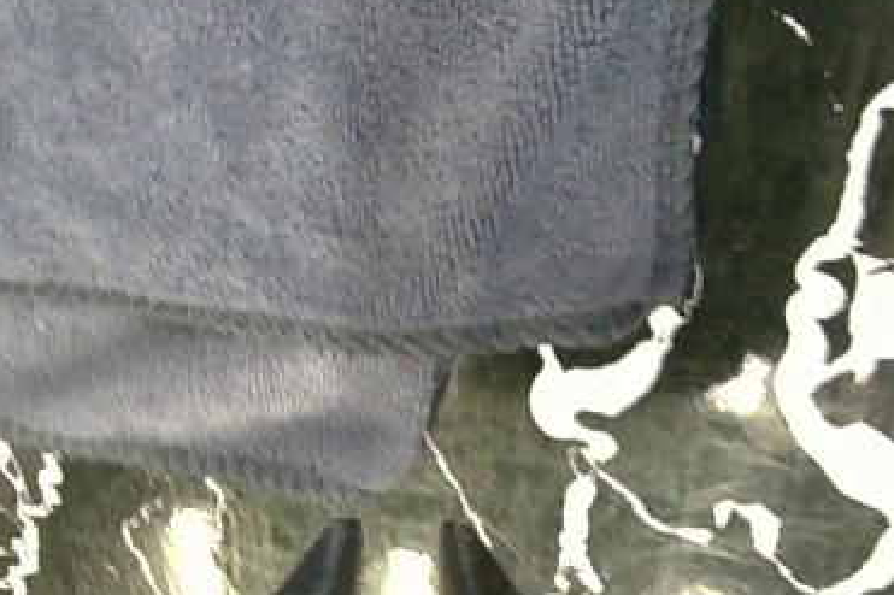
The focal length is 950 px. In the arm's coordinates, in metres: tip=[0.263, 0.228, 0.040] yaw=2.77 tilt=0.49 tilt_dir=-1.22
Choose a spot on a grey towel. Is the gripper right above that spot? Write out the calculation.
Grey towel: pixel (321, 109)
Where the gripper would land: (456, 448)
Offset right in the picture: about -0.021 m
Offset up in the picture: about 0.060 m
Picture right, in the arm's axes = (cos(yaw), sin(yaw)) = (cos(2.77), sin(2.77)) = (-0.932, 0.363)
Picture up, in the arm's axes = (-sin(yaw), cos(yaw)) = (-0.363, -0.932)
Move = offset right * picture right + offset up * picture up = -0.021 * (-0.932, 0.363) + 0.060 * (-0.363, -0.932) = (-0.002, -0.064) m
Target = tip + move = (0.263, 0.228) + (-0.002, -0.064) = (0.261, 0.164) m
Length of the move = sqrt((-0.002)^2 + (-0.064)^2) = 0.064 m
Lined up (within 0.02 m)? 0.064 >= 0.02, so no
